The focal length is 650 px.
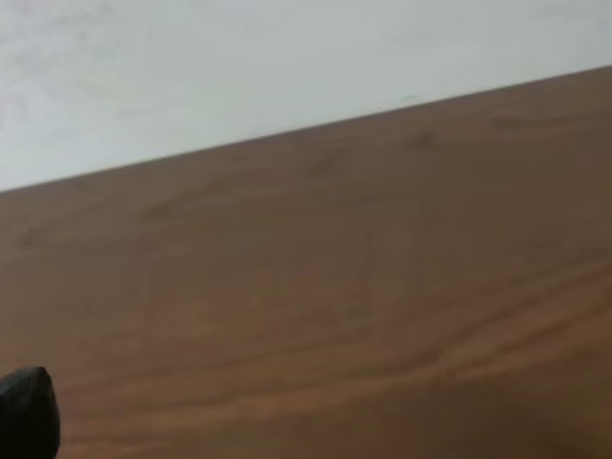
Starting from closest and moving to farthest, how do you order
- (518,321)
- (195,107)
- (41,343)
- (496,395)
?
(496,395), (518,321), (41,343), (195,107)

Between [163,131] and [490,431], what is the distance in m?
0.430

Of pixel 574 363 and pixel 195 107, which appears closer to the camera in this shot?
pixel 574 363

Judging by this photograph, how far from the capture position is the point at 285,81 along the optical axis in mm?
590

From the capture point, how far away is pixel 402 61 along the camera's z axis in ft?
1.906

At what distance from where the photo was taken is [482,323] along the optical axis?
1.143ft

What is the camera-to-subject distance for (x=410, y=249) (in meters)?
0.419

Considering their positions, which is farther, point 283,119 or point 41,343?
point 283,119

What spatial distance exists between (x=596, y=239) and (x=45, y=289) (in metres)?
0.372

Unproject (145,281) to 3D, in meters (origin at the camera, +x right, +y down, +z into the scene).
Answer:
(-0.106, 0.034, 0.456)

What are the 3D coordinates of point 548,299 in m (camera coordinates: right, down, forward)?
(0.135, 0.039, 0.351)

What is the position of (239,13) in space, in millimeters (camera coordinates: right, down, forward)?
(-56, -186, 557)

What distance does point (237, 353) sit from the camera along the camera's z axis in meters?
0.375

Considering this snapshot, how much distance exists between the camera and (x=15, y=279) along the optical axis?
49.7 cm

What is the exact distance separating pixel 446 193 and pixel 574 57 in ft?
0.773

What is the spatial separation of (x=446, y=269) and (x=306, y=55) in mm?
271

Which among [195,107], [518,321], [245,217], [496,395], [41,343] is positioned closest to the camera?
[496,395]

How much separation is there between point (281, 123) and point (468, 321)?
32.0cm

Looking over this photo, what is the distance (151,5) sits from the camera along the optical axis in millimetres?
554

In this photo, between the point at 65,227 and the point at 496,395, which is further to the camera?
the point at 65,227

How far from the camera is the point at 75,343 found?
16.39 inches

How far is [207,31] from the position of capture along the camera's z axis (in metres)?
0.565

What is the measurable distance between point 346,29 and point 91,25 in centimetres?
21.7
